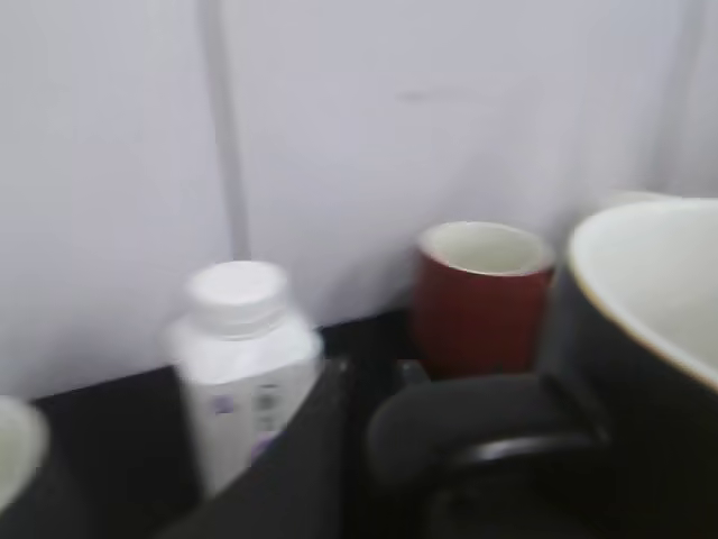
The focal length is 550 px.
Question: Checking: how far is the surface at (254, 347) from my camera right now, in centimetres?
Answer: 23.5 cm

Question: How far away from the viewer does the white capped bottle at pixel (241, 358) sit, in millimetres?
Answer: 230 mm

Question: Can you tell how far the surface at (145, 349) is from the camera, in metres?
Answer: 0.358 m

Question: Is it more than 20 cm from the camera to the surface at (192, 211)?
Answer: Yes

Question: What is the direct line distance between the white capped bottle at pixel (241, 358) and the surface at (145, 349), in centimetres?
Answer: 15.7 cm

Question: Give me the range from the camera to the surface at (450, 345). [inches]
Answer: 13.2 in

